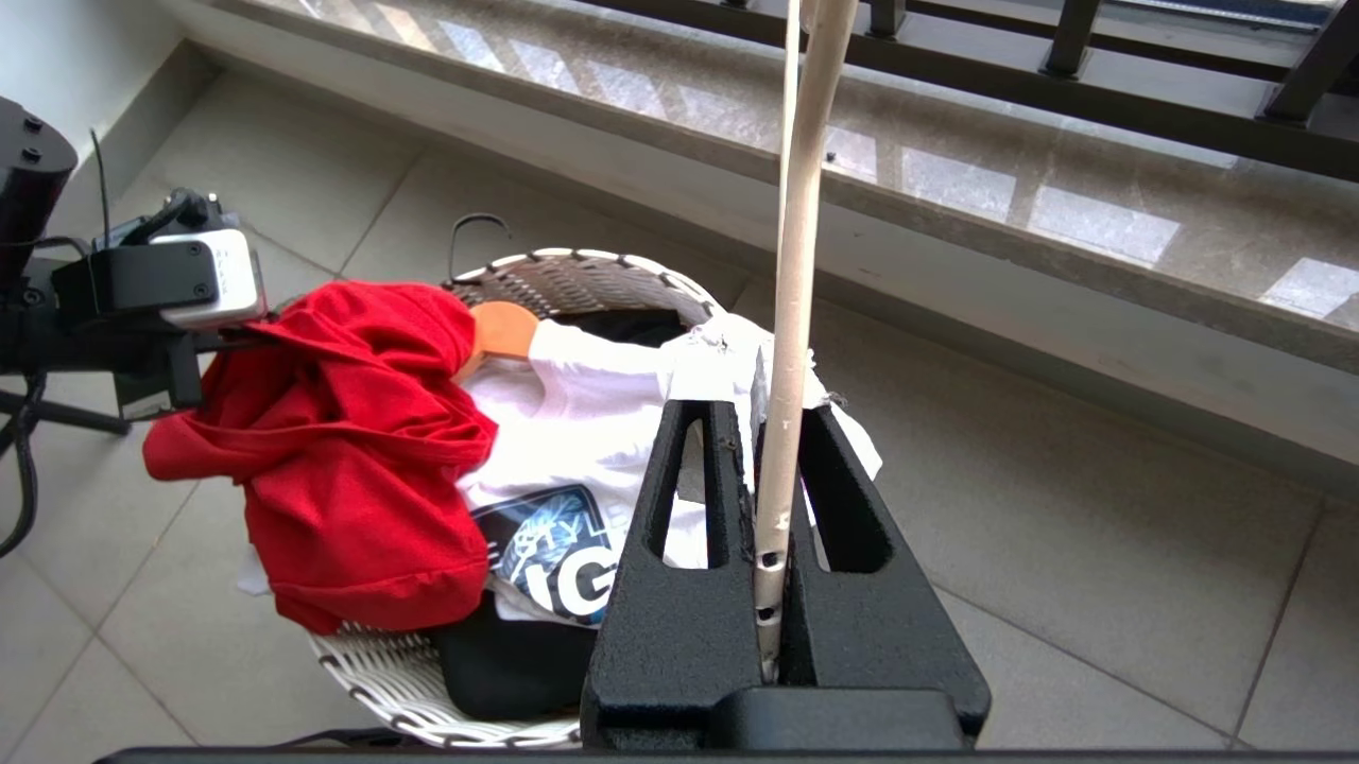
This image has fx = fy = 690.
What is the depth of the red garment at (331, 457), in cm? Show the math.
Physical span ~ 22.0 cm
Endpoints: (144, 457), (485, 457)
Span in pixels = 485 - 144 = 341 px
Depth = focal length * physical span / span in pixels = 690 * 22.0 / 341 = 44.5 cm
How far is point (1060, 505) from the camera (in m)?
0.661
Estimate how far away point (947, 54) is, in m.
0.479
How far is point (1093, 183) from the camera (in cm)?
47.6
